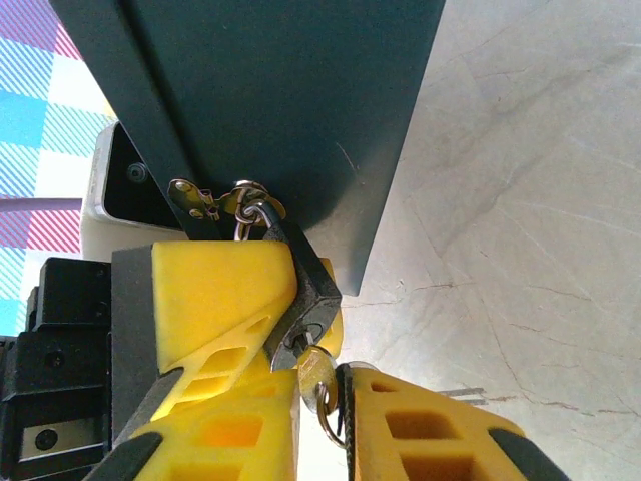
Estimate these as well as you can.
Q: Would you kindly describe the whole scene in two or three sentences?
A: A gripper with yellow fingers reaches towards a padlock that hangs from a brassy latch on a dark green panel or box. A key on a ring is in the lock, between the fingertips. On one side is a pale, veined surface, and on the other are a colourful checked cloth-like pattern and a silvery device with a dark face.
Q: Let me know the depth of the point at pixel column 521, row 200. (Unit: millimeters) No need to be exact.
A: Around 164 mm.
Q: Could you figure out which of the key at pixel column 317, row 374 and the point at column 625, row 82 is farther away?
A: The point at column 625, row 82 is further away.
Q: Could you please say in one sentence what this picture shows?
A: A yellow and black gripper is at a dark padlock with a key in it, which hangs from a metal latch on a dark green box-like object.
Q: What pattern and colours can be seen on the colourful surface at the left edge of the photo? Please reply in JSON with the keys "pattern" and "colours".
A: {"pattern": "checked, with fine diagonal stripes in some squares", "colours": ["blue", "white", "purple", "pink"]}
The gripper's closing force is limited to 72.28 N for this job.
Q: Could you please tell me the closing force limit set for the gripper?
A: 72.28 N
